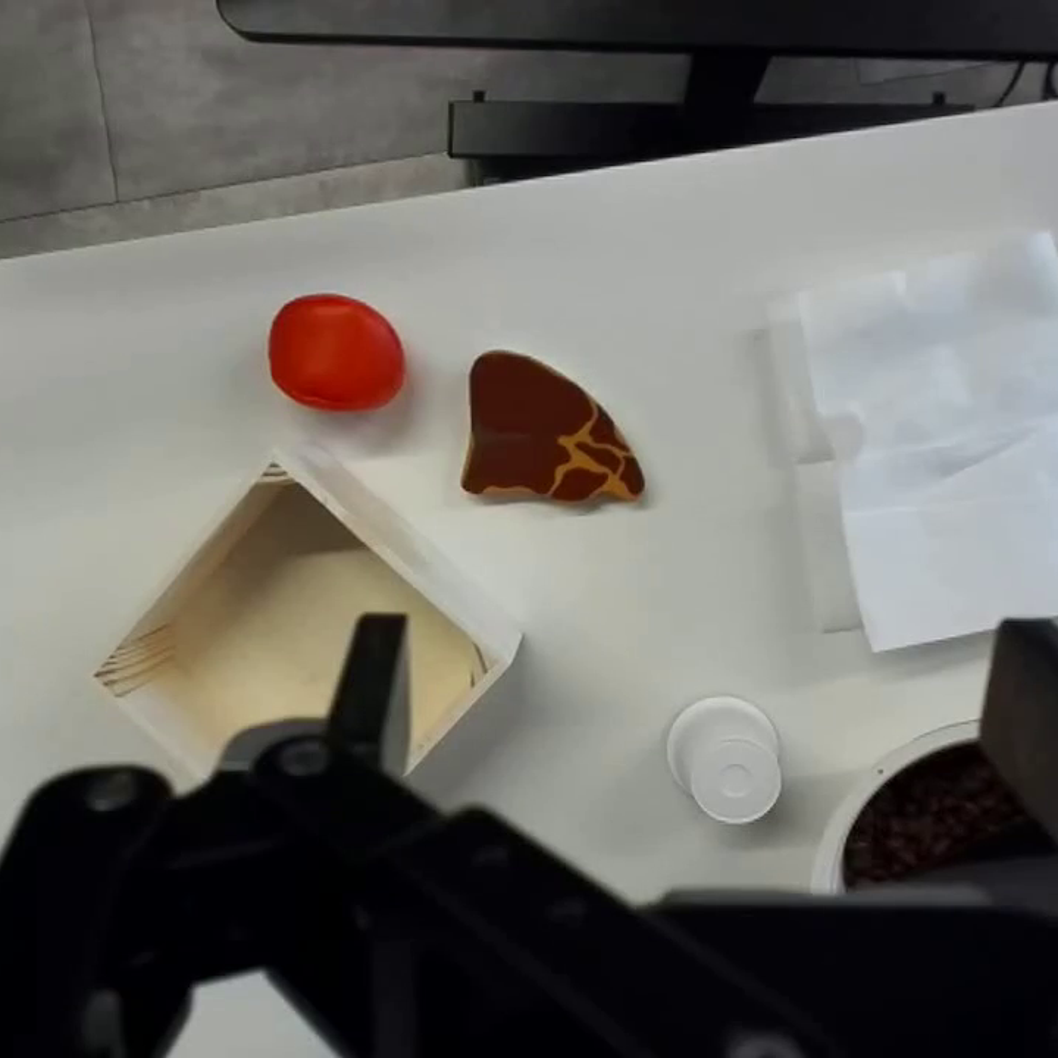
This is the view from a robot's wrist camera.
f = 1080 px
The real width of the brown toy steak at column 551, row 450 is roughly 6.6 cm.
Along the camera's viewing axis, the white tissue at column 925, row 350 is 46.4 cm out.
